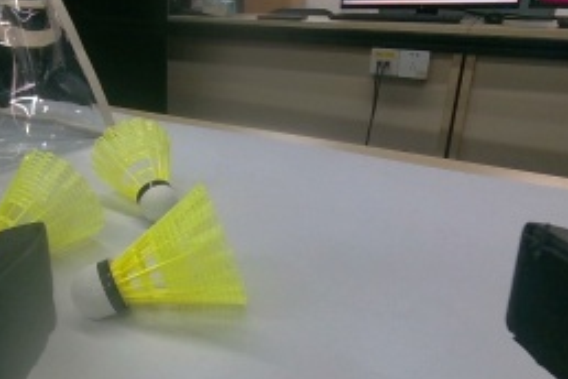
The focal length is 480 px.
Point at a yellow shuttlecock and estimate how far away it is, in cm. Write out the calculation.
Location: (175, 269)
Edges: (76, 299), (225, 244)
Size in the image = sqrt((225 - 76)^2 + (299 - 244)^2) = 159 px
Actual size: about 7.7 cm
Depth = focal length * actual size / size in the image = 480 * 7.7 / 159 = 23.2 cm
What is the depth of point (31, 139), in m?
0.487
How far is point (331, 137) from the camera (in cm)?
160.4
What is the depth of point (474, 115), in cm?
137.3
